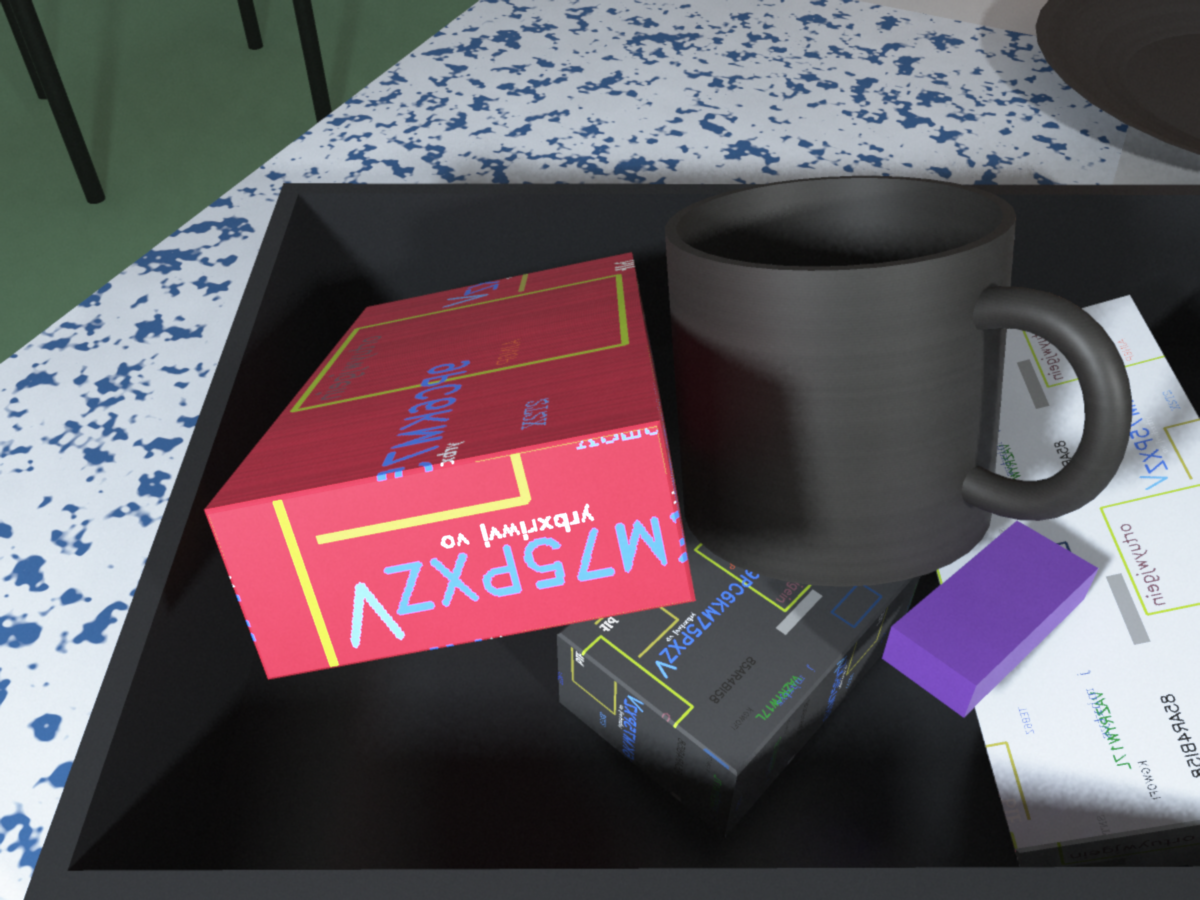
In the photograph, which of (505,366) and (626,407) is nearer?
(626,407)

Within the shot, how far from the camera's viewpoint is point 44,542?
1.219 feet

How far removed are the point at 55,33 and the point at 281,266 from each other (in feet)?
6.84

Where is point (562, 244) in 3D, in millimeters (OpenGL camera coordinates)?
(-14, 77, -405)

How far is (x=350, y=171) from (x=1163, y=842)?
0.45m

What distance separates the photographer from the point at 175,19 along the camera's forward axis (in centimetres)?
212.1

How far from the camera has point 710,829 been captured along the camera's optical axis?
29.8 cm

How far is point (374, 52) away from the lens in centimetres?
202.9

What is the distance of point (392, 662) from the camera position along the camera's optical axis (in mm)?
335

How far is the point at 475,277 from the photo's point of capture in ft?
1.36

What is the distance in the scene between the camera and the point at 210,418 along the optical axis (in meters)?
0.31

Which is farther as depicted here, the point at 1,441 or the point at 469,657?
the point at 1,441

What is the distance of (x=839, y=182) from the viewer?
31.6 centimetres

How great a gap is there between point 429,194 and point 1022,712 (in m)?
0.26

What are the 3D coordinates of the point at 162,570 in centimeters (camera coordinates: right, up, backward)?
(-10.9, -3.0, -27.0)

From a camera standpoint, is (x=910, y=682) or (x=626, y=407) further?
(x=910, y=682)

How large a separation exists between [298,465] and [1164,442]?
0.25 meters
